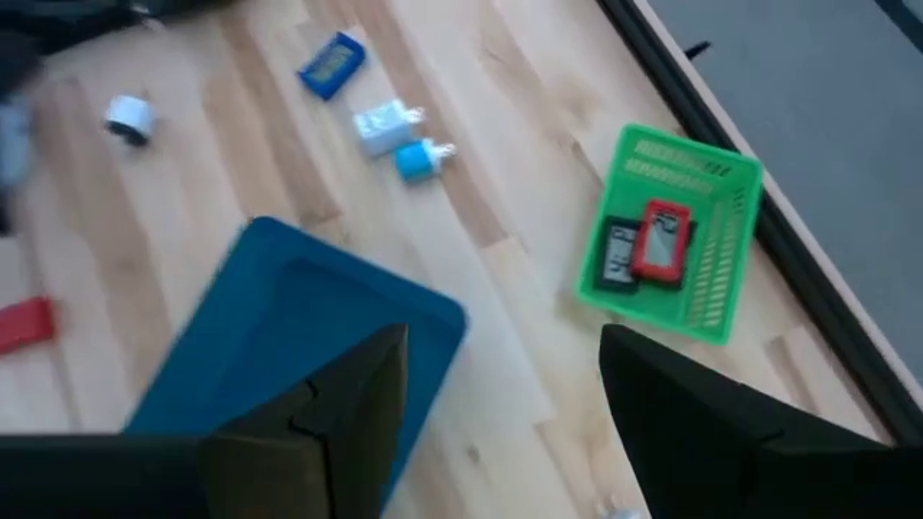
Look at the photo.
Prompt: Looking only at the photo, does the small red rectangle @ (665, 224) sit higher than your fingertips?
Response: yes

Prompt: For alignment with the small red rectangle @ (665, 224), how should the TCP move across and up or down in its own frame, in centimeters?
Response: right: 15.5, down: 4.9

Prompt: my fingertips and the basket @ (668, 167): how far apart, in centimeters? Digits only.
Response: 34.9

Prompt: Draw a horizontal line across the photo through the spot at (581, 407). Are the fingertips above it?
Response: yes

